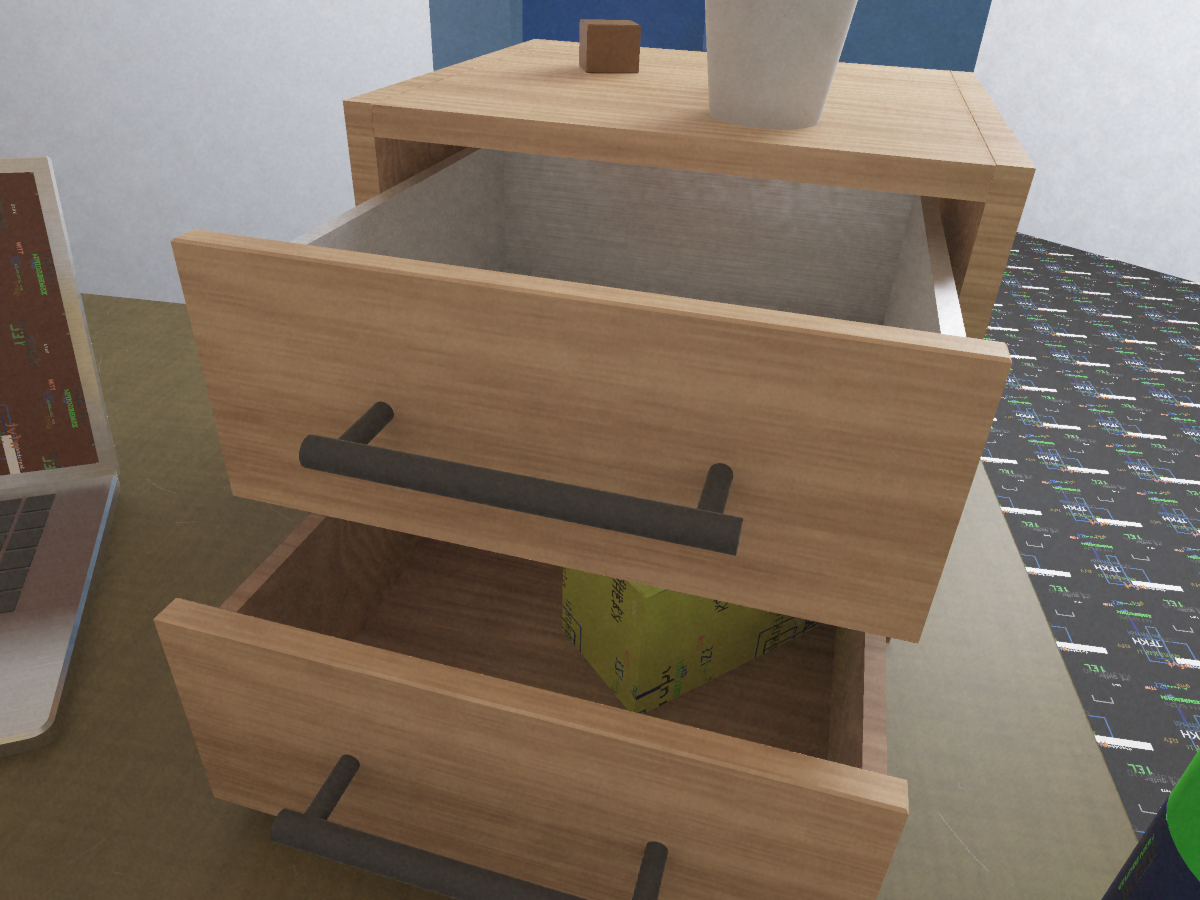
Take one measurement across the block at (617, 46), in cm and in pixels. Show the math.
Actual size ≈ 3.5 cm
Edges: (579, 45), (639, 47)
Size in the image = sqrt((639 - 579)^2 + (47 - 45)^2) = 60 px
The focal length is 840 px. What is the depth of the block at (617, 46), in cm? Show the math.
Depth = focal length * actual size / size in the image = 840 * 3.5 / 60 = 49.0 cm
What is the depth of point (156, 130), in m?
2.091
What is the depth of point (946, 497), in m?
0.245
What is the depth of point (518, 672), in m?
0.417
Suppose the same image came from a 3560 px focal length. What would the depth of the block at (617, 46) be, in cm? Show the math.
Depth = focal length * actual size / size in the image = 3560 * 3.5 / 60 = 207.7 cm
